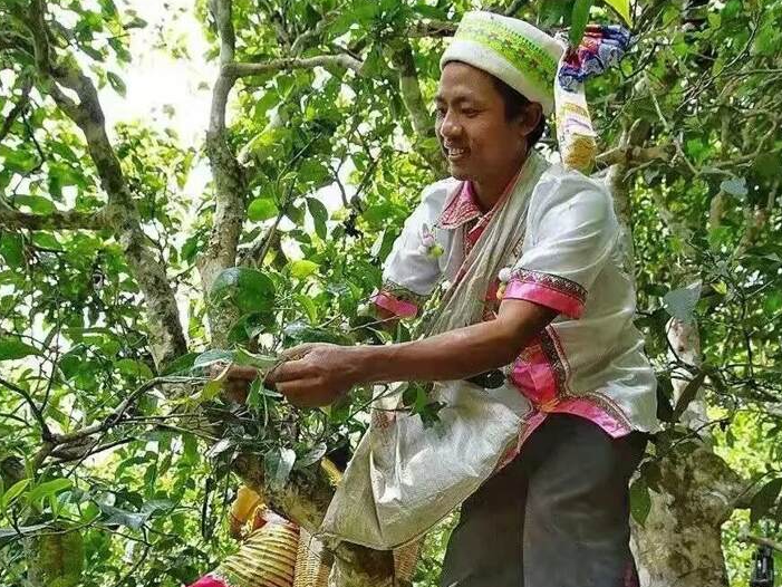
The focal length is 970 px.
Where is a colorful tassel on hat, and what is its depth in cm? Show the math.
Position in the image: (575, 94)
Edge pixels: (563, 164), (600, 27)
Size in pixels = sqrt((600 - 563)**2 + (164 - 27)**2) = 142 px
True size ~ 24.6 cm
Distance from the camera = focal length * true size / size in pixels = 970 * 24.6 / 142 = 168.0 cm
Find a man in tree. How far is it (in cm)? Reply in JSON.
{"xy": [540, 494], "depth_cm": 152.7}
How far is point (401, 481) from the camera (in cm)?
151.8
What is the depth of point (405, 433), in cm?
157.2
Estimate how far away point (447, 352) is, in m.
1.32
